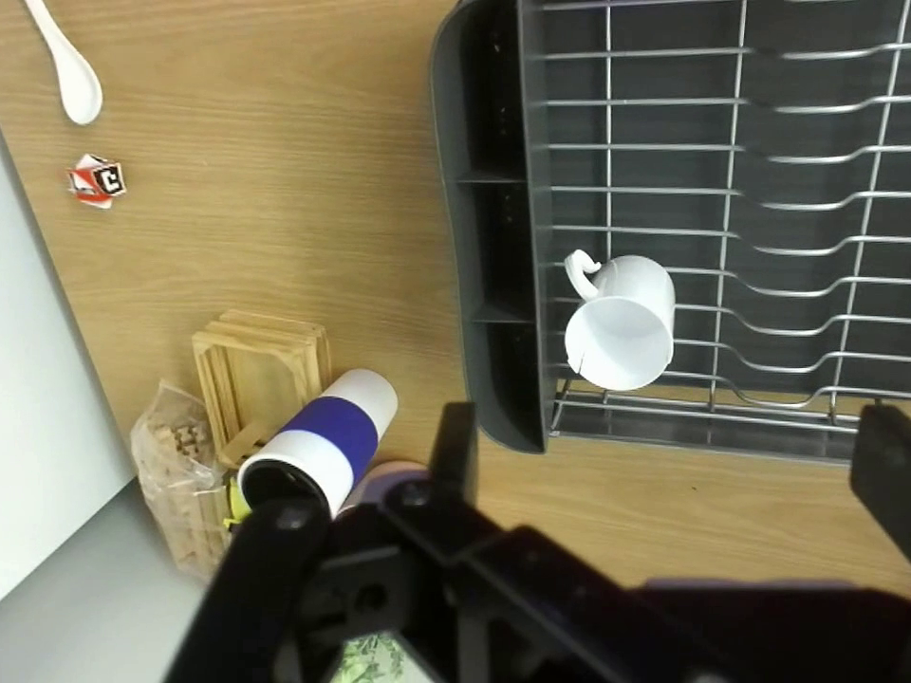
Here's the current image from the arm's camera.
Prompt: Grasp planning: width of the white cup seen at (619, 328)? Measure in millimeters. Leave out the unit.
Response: 69

